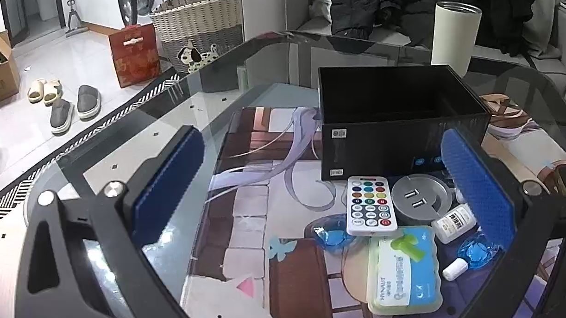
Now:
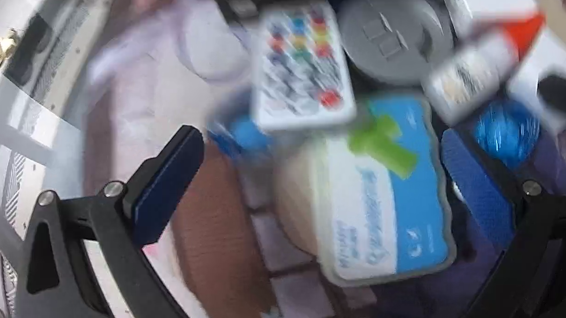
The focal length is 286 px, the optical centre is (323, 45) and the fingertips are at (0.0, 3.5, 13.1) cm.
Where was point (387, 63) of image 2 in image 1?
[415, 210]
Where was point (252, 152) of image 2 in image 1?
[333, 247]
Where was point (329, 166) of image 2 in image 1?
[379, 253]
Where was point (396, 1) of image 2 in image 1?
[424, 181]
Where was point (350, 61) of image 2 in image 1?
[395, 207]
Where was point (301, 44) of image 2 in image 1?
[369, 196]
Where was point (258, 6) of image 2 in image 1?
[346, 175]
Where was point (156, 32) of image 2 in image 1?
[269, 171]
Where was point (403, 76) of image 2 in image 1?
[422, 218]
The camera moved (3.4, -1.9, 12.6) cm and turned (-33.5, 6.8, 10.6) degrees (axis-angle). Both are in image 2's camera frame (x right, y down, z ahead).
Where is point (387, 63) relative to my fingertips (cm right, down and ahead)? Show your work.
Same point in image 1: (415, 210)
Lens distortion: too large to triangulate
Estimated depth ≈ 12.9 cm
Right of the camera = (x − centre x) × depth ÷ focal length = (387 − 323) × 12.9 ÷ 286 = 2.9 cm
Down from the camera = (y − centre y) × depth ÷ focal length = (63 − 45) × 12.9 ÷ 286 = 0.8 cm
From the fingertips = (right, down, depth) − fingertips = (2.9, 0.8, 12.9) − (0.0, 3.5, 13.1) = (2.9, -2.7, -0.2) cm
Between the fingers? no
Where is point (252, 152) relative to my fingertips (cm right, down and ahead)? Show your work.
Same point in image 1: (333, 247)
Lens distortion: too large to triangulate
Estimated depth ≈ 12.5 cm
Right of the camera ≈ -3.3 cm
Down from the camera ≈ 5.1 cm
From the fingertips = (right, down, depth) − fingertips = (-3.3, 5.1, 12.5) − (0.0, 3.5, 13.1) = (-3.3, 1.6, -0.6) cm
Between the fingers? maybe
